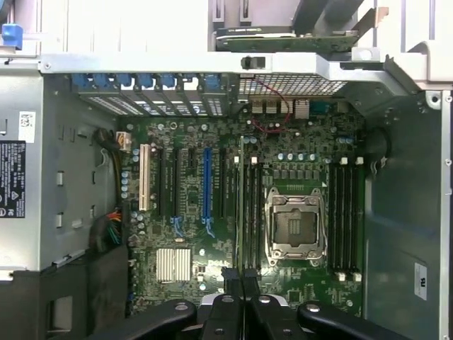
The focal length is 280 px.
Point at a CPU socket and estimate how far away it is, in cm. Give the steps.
Pixel: (294, 236)
Opposite edges: (295, 195), (295, 259)
Apparent size = 259 − 195 = 64 px
True size ≈ 8.4 cm
Distance from the camera = focal length × true size / apparent size = 280 × 8.4 / 64 = 36.8 cm
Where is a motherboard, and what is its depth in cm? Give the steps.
Pixel: (225, 191)
Opposite edges: (131, 208), (363, 208)
Apparent size = 363 − 131 = 232 px
True size ≈ 30.7 cm
Distance from the camera = focal length × true size / apparent size = 280 × 30.7 / 232 = 37.1 cm
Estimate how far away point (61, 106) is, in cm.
25.4
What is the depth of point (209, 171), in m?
0.364
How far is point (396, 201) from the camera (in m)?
0.293
